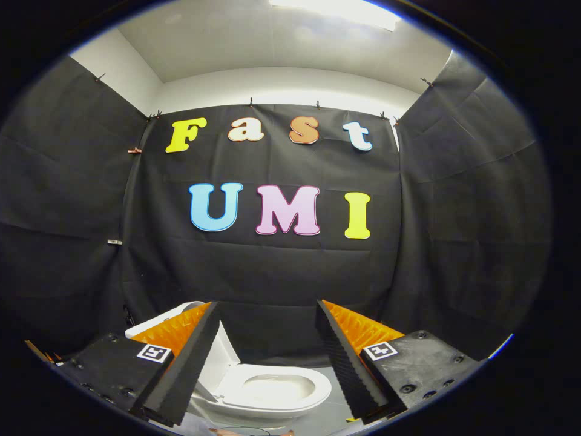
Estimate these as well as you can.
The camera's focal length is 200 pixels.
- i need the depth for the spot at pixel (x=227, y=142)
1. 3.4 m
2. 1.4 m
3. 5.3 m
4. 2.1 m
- 2.
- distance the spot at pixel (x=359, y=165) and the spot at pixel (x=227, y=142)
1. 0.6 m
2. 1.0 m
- 2.
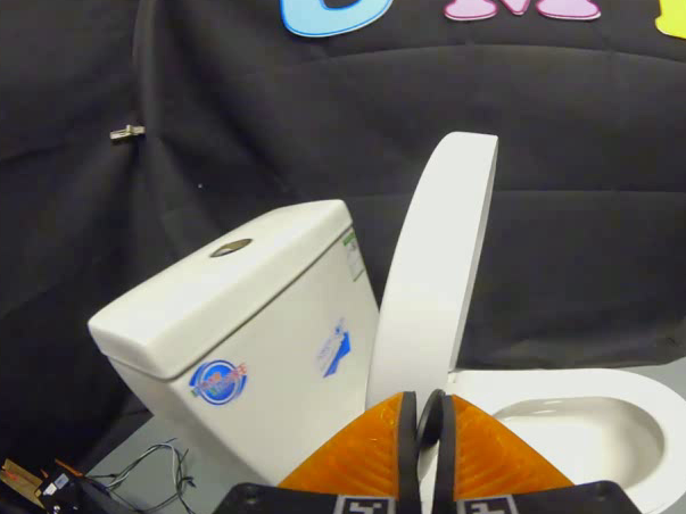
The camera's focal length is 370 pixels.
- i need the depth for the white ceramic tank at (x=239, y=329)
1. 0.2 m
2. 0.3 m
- 2.
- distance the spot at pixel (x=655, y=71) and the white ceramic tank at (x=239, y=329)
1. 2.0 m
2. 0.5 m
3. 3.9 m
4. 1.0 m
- 4.
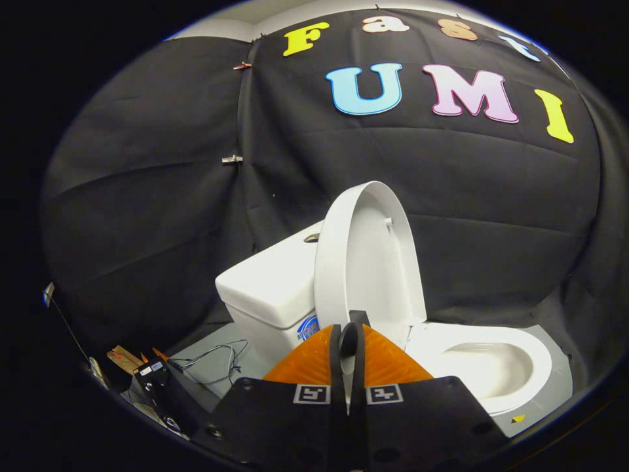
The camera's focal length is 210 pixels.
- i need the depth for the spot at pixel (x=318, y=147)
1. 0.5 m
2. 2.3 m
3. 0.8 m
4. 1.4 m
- 3.
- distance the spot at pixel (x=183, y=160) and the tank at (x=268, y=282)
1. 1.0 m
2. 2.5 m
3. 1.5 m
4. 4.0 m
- 1.
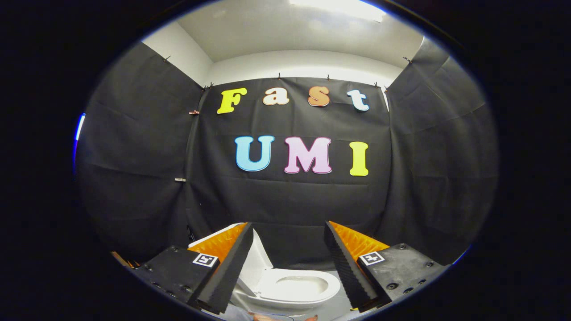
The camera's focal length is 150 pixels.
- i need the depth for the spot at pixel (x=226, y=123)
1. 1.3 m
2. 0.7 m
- 1.
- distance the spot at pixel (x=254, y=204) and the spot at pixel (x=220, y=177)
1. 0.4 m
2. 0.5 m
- 1.
